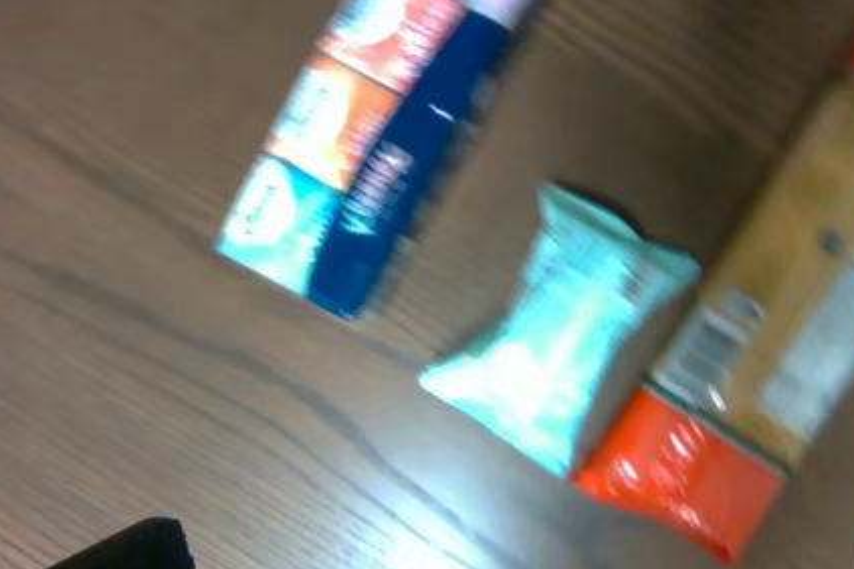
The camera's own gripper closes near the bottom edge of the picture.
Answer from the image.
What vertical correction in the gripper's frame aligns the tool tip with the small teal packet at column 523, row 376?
9.1 cm down
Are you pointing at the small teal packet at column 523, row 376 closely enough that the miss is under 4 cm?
no
